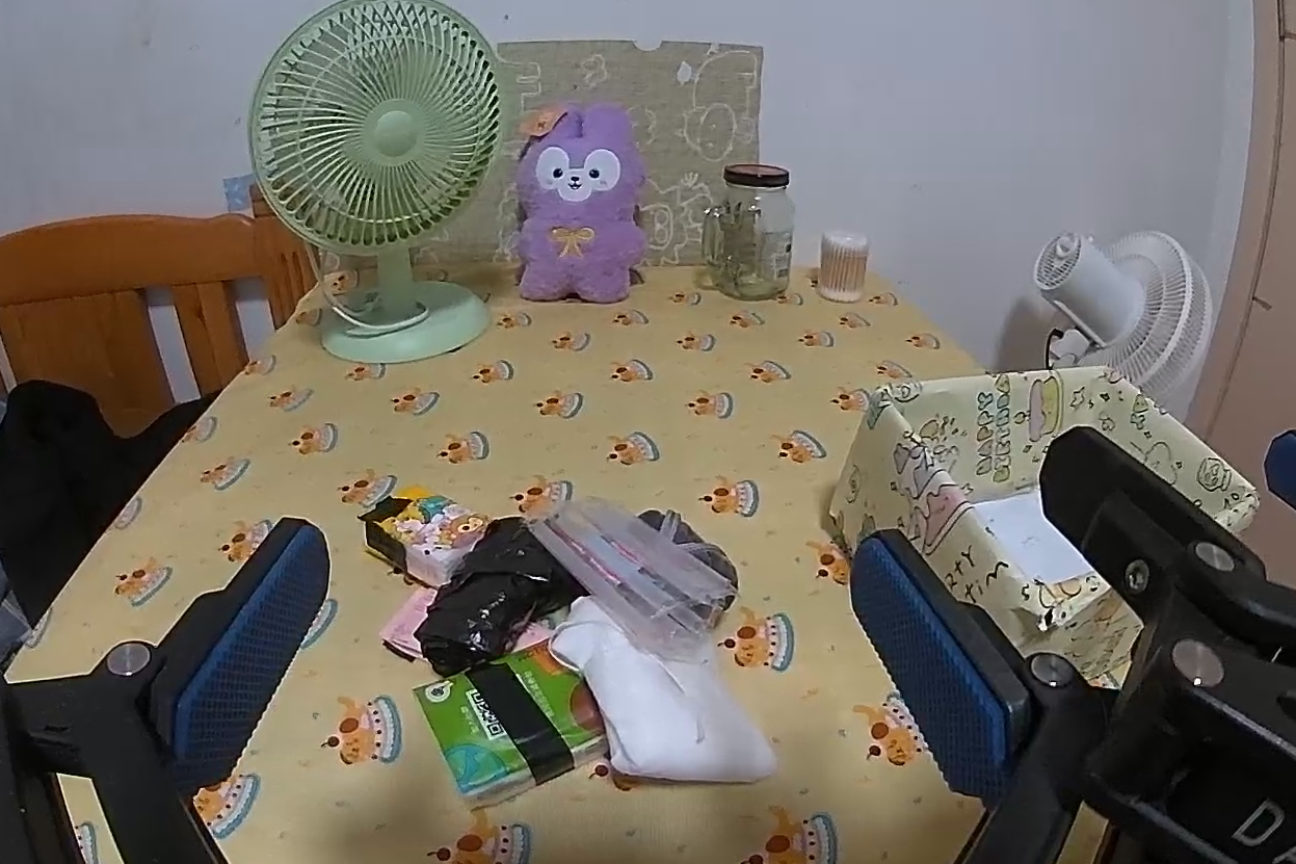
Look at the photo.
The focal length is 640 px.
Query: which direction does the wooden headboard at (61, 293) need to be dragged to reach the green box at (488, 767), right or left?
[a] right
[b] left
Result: [a]
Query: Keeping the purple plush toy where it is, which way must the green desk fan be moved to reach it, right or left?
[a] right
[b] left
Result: [a]
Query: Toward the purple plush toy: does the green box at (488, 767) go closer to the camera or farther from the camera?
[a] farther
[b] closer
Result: [a]
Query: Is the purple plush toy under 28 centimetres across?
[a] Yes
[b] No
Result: [a]
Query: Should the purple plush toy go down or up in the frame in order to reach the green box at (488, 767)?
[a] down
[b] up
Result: [a]
